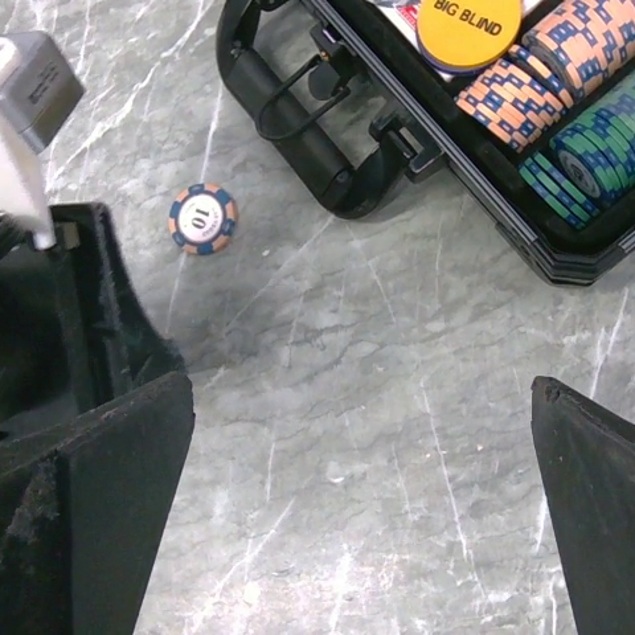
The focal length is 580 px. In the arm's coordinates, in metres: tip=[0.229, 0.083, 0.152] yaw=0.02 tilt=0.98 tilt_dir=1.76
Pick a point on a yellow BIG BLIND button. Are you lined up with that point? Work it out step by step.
Yellow BIG BLIND button: at (466, 27)
Spot straight below the gripper: (440, 375)
Error right in the image ≈ 0.019 m
Error up in the image ≈ 0.161 m
Image right, in the arm's axes = (cos(yaw), sin(yaw)) = (cos(0.02), sin(0.02)) = (1.000, 0.020)
Image up, in the arm's axes = (-sin(yaw), cos(yaw)) = (-0.020, 1.000)
Move = error right · image right + error up · image up = 0.019 · (1.000, 0.020) + 0.161 · (-0.020, 1.000) = (0.016, 0.161) m
Goal = tip + move = (0.229, 0.083) + (0.016, 0.161) = (0.245, 0.244) m
Length of the move = √(0.016² + 0.161²) = 0.162 m
Lined up (within 0.02 m)? 0.162 ≥ 0.02, so no
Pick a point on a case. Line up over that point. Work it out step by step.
Case: at (430, 138)
Spot straight below the gripper: (440, 375)
Error right in the image ≈ 0.003 m
Error up in the image ≈ 0.104 m
Image right, in the arm's axes = (cos(yaw), sin(yaw)) = (cos(0.02), sin(0.02)) = (1.000, 0.020)
Image up, in the arm's axes = (-sin(yaw), cos(yaw)) = (-0.020, 1.000)
Move = error right · image right + error up · image up = 0.003 · (1.000, 0.020) + 0.104 · (-0.020, 1.000) = (0.001, 0.104) m
Goal = tip + move = (0.229, 0.083) + (0.001, 0.104) = (0.230, 0.187) m
Length of the move = √(0.001² + 0.104²) = 0.104 m
Lined up already (within 0.02 m)? 0.104 ≥ 0.02, so no
